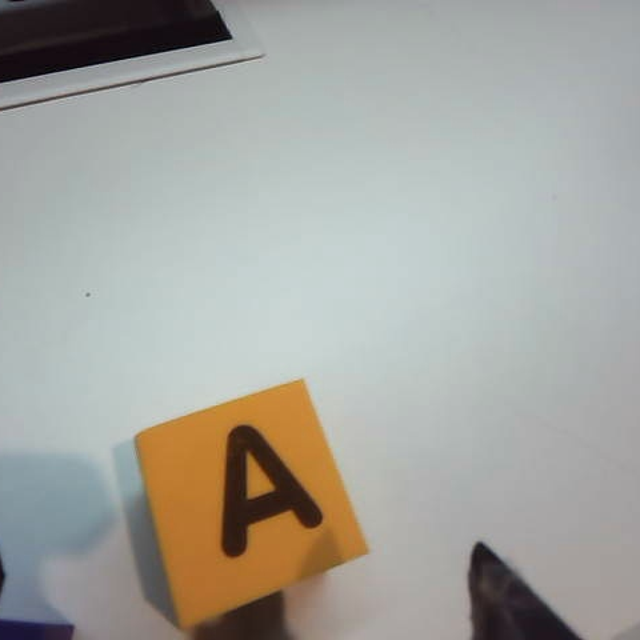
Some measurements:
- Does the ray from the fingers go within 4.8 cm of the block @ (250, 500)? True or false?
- True.
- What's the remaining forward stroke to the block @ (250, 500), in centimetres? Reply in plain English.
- 4.9 cm along the approach axis.
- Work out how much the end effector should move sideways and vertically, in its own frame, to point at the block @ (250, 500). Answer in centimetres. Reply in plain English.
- Move 0.2 cm left and 3.6 cm down.
